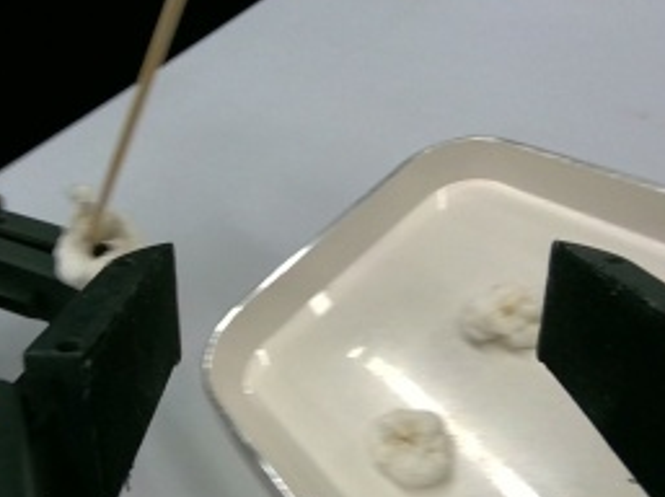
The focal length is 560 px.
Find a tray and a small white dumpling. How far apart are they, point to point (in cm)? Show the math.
Tray: pixel (340, 348), depth ≈ 20.3 cm
Small white dumpling: pixel (412, 441), depth ≈ 16.0 cm
Difference in the image plane ≈ 2.6 cm
Depth difference = 20.3 − 16.0 = 4.3 cm
Straight-line distance = √(difference in the image plane² + depth difference²) = √(2.6² + 4.3²) = 5.0 cm
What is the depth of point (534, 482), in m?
0.147
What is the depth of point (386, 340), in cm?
19.8
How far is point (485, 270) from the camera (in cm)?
20.3
